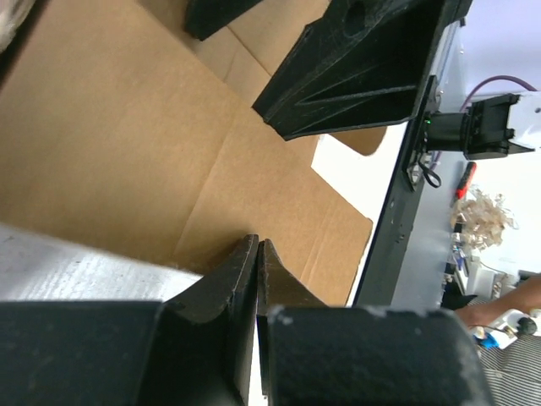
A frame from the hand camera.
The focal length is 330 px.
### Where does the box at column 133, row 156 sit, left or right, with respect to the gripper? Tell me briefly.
left

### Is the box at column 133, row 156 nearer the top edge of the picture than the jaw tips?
yes

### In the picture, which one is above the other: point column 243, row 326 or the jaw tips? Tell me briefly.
The jaw tips appear above point column 243, row 326 in the picture.

